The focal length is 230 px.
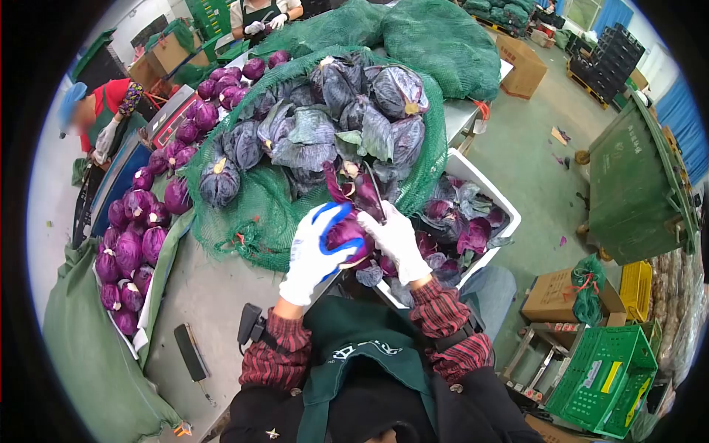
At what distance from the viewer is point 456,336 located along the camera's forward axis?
32.7cm

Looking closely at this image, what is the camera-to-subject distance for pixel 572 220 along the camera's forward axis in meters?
1.38

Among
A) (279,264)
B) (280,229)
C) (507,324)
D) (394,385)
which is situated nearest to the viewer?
(394,385)

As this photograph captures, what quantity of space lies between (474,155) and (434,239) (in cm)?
117.4

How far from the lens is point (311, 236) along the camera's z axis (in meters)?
0.34

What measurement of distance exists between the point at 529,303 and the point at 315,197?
1373 millimetres

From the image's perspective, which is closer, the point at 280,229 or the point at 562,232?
the point at 280,229

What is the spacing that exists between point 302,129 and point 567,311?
128.2cm

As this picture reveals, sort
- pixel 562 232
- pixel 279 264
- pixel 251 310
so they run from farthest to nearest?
pixel 562 232, pixel 279 264, pixel 251 310

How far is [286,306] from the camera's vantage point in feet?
1.08

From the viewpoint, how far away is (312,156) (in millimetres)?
434

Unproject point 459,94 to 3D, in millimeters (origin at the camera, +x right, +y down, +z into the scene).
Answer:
(273, -445, 595)

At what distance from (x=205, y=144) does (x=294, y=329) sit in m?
0.49

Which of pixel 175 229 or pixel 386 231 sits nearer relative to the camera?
pixel 386 231

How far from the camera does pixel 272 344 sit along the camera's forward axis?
30.9 centimetres

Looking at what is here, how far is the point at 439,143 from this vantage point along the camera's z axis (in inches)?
19.87

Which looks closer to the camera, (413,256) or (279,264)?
(413,256)

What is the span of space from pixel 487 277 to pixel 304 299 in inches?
18.67

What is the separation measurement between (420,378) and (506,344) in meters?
1.40

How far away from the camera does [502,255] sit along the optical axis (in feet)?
4.41

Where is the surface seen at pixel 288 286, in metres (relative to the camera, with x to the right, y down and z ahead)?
(-0.134, 0.084, 0.331)

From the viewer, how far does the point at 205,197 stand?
0.45 m

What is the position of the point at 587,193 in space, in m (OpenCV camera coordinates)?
(2.031, -0.375, 1.413)
